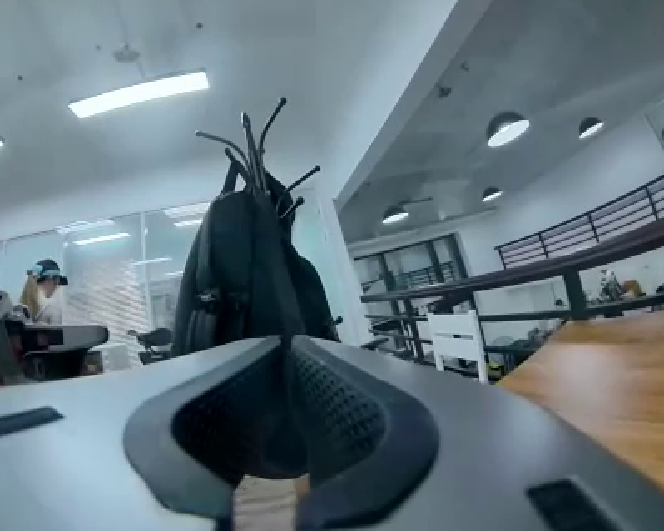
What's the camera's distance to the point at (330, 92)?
211.9 centimetres

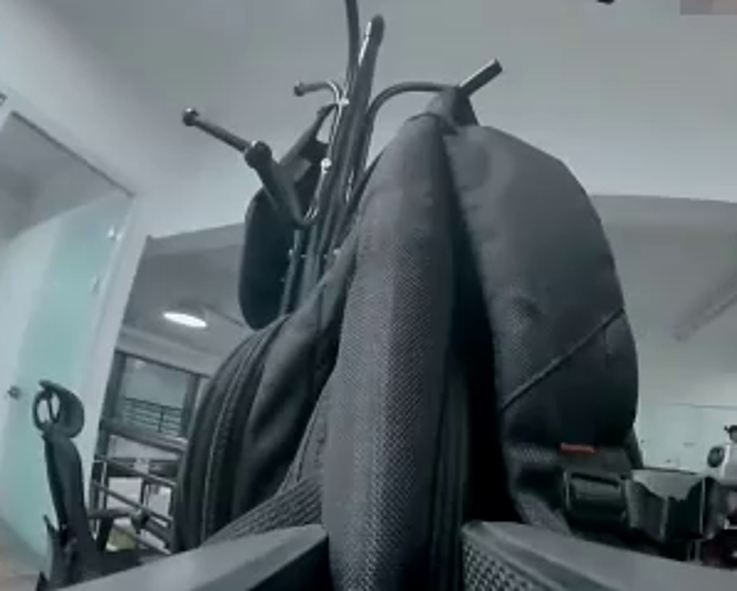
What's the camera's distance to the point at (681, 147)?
115.6 centimetres

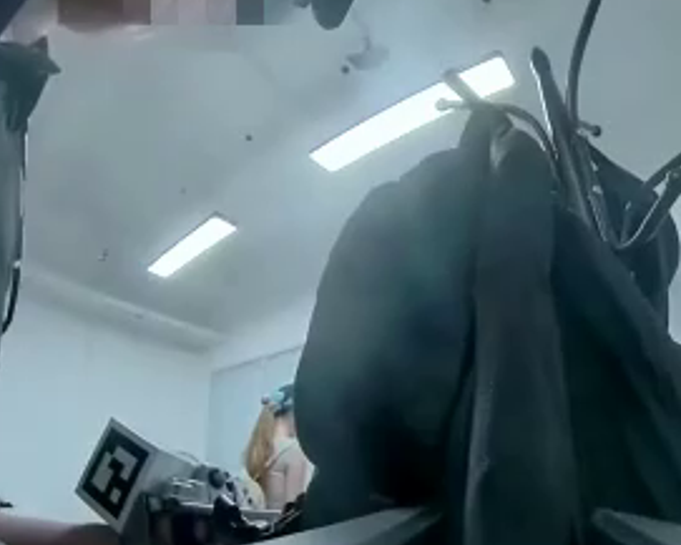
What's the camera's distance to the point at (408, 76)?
246.0 centimetres

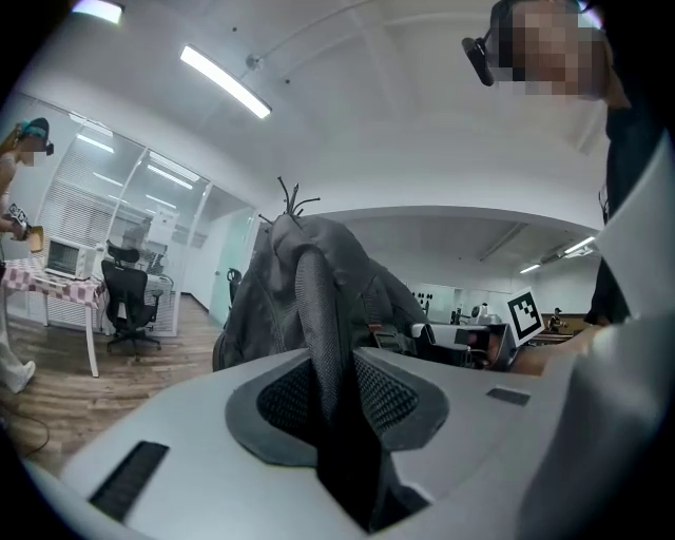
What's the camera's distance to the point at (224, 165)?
190.0 centimetres

